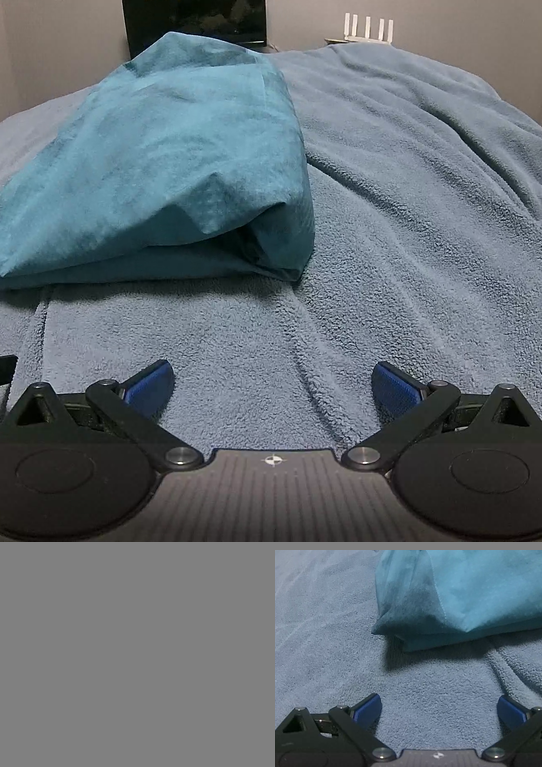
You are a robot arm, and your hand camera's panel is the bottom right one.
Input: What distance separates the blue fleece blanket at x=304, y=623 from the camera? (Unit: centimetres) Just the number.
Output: 22.6
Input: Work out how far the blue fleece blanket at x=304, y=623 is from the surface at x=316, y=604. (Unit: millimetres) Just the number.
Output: 34
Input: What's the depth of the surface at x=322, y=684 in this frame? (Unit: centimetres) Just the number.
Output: 17.2
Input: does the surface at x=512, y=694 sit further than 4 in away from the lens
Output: Yep.
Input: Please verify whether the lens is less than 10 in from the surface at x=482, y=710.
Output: Yep.
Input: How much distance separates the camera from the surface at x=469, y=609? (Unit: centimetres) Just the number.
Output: 15.8
